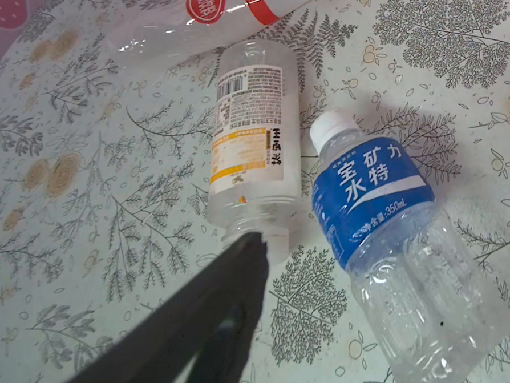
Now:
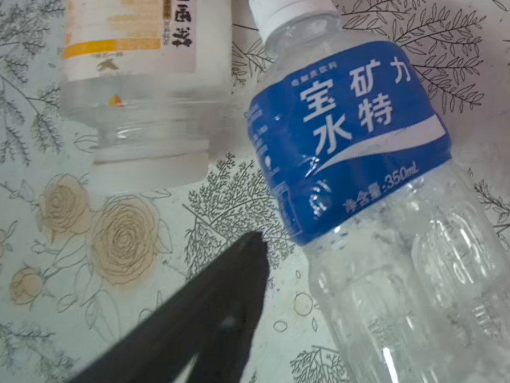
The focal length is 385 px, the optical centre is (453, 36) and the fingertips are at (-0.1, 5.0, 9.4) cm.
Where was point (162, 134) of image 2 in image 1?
[265, 221]
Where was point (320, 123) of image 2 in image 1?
[348, 184]
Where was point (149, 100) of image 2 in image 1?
[259, 198]
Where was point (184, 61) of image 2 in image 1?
[277, 173]
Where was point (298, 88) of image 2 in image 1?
[336, 168]
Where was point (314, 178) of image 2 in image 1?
[347, 216]
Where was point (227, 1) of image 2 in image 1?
[298, 140]
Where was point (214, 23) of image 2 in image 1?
[292, 152]
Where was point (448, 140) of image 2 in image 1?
[429, 190]
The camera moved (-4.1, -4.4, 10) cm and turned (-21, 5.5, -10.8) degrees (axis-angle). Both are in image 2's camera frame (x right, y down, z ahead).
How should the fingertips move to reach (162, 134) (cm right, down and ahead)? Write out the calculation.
Same point in image 1: (265, 221)
Lens distortion: small, but non-square pixels can throw off triangulation
Depth ≈ 14.4 cm
Right of the camera ≈ -10.9 cm
Down from the camera ≈ 3.4 cm
From the fingertips = (right, down, depth) - fingertips = (-10.9, 3.4, 14.4) - (-0.1, 5.0, 9.4) = (-10.8, -1.6, 5.0) cm
Between the fingers? no
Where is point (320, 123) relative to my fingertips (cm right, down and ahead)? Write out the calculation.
Same point in image 1: (348, 184)
Lens distortion: small, but non-square pixels can throw off triangulation
Depth ≈ 12.0 cm
Right of the camera ≈ -4.1 cm
Down from the camera ≈ 2.5 cm
From the fingertips = (right, down, depth) - fingertips = (-4.1, 2.5, 12.0) - (-0.1, 5.0, 9.4) = (-4.0, -2.5, 2.6) cm
Between the fingers? no
